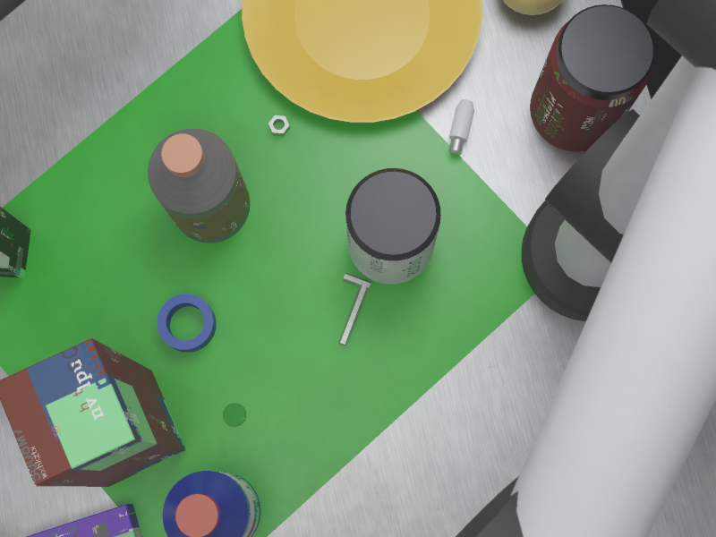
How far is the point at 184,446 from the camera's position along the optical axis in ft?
3.085

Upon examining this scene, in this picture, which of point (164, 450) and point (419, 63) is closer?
point (164, 450)

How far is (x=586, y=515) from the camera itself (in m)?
0.513

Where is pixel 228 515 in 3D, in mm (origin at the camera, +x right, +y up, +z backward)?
(-94, -180, -817)

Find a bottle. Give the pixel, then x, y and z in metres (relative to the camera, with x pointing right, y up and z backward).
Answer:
(199,184), at (-0.121, 0.064, -0.852)

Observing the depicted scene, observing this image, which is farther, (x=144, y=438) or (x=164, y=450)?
(x=164, y=450)

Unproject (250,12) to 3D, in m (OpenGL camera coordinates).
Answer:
(-0.096, 0.227, -0.994)

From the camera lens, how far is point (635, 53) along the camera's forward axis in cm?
85.3

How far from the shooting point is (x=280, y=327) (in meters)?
0.959

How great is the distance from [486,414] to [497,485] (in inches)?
2.32

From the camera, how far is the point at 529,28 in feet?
3.311

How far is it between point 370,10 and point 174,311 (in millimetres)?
321

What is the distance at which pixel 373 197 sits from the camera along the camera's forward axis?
2.843ft

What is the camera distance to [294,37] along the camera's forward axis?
100.4 cm

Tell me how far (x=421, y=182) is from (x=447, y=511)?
27.6 centimetres

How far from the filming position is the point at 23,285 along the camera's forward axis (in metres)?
0.969

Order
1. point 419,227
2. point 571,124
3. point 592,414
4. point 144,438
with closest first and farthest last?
point 592,414
point 144,438
point 419,227
point 571,124

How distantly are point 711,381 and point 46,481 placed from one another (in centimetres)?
43.8

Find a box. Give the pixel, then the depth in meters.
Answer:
[89, 417], 0.736 meters
